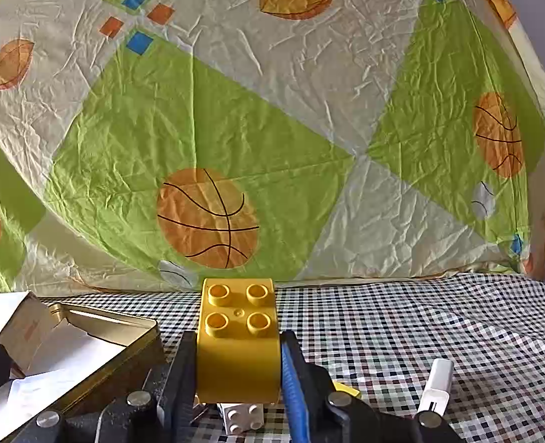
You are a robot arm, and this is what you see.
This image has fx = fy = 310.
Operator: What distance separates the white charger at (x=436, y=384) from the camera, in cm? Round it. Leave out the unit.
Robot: 19
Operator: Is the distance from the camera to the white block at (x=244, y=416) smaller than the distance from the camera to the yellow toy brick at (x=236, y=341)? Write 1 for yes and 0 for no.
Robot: 0
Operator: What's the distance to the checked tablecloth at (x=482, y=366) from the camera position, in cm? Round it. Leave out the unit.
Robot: 24
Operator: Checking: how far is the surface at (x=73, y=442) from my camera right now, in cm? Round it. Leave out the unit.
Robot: 5
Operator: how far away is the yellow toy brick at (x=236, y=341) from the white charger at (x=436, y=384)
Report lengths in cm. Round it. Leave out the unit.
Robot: 18
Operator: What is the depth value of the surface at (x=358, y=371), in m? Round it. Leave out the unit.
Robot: 0.27
